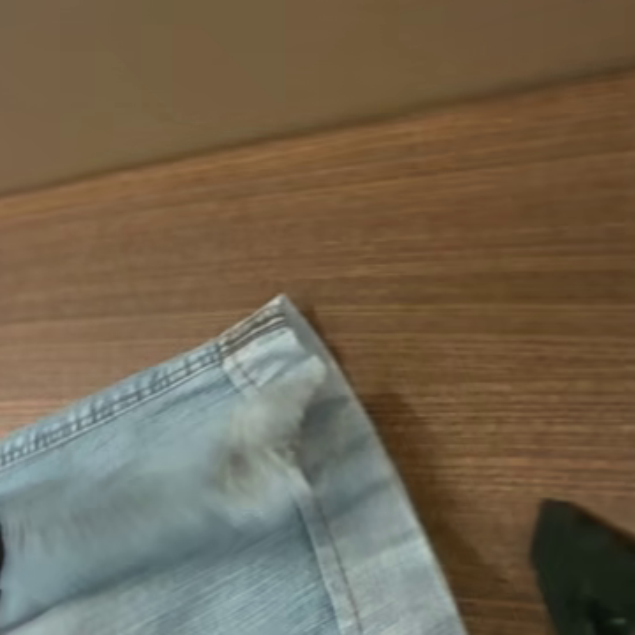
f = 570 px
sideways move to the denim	Left: 3.0 centimeters.
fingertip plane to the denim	9.8 centimeters.
